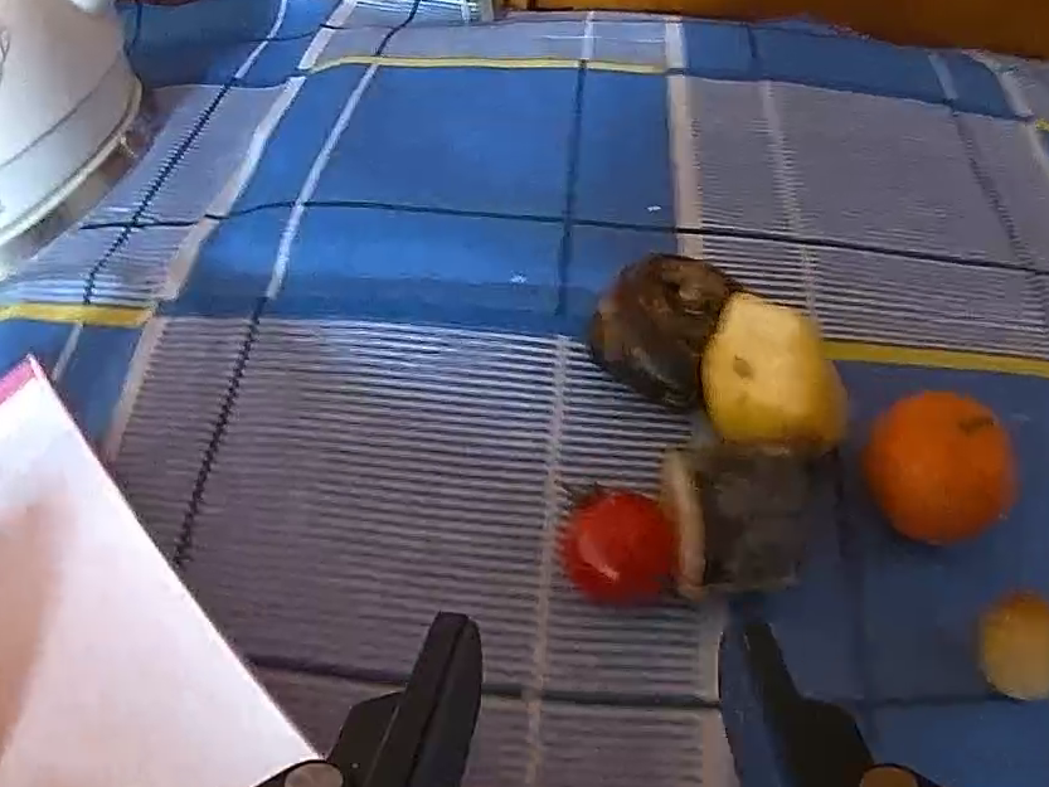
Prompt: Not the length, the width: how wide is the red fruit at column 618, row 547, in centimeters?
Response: The red fruit at column 618, row 547: about 2.6 centimeters.

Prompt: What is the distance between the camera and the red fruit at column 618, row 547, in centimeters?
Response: Somewhere near 16.5 centimeters.

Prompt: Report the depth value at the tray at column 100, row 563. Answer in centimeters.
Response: Its depth is about 17.1 centimeters.

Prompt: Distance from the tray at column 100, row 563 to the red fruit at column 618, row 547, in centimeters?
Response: My estimate is 13.5 centimeters.

